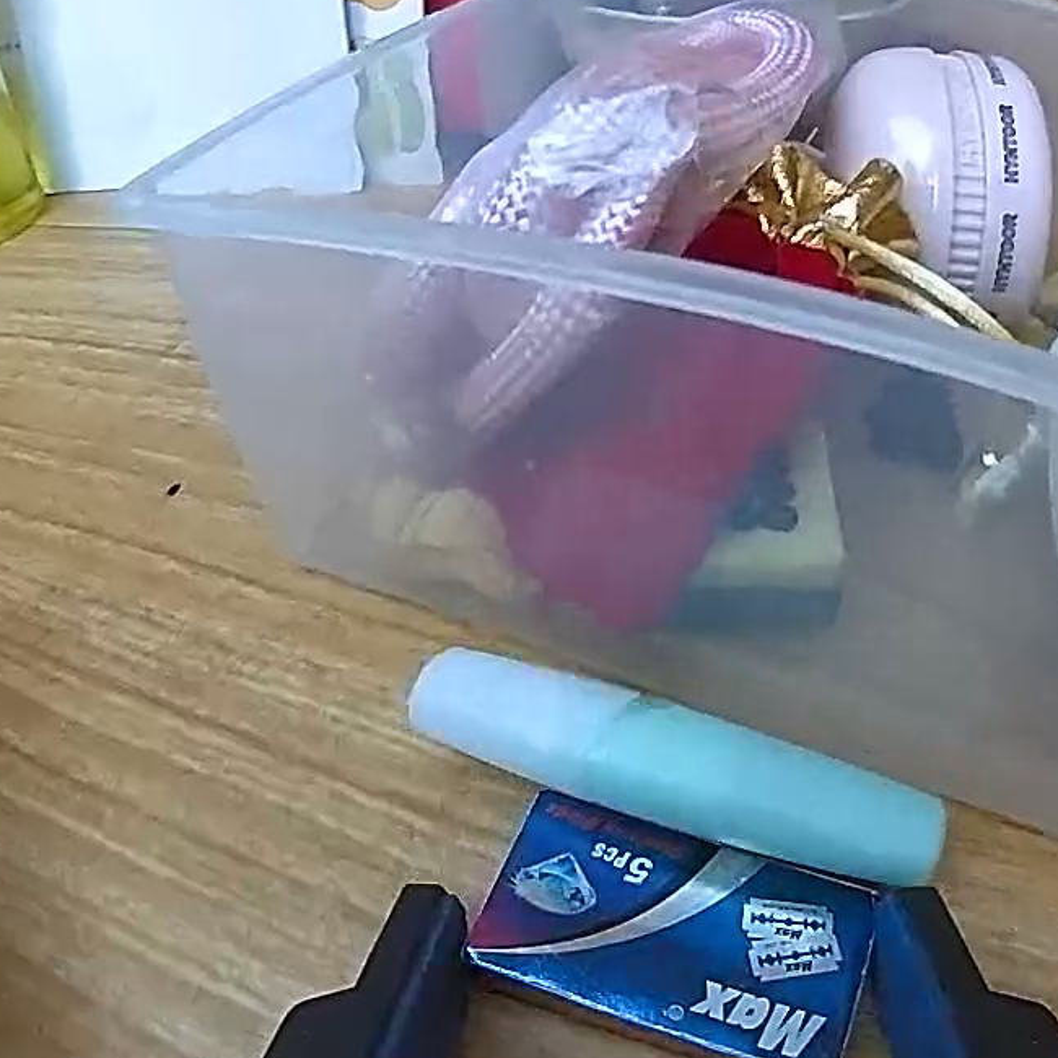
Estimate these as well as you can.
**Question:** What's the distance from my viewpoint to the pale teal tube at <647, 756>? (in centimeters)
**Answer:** 12.7

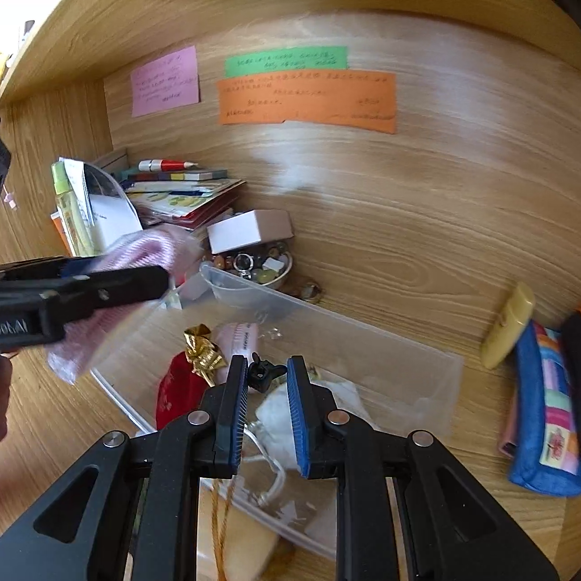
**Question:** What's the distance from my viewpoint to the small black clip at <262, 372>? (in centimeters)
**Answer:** 12.2

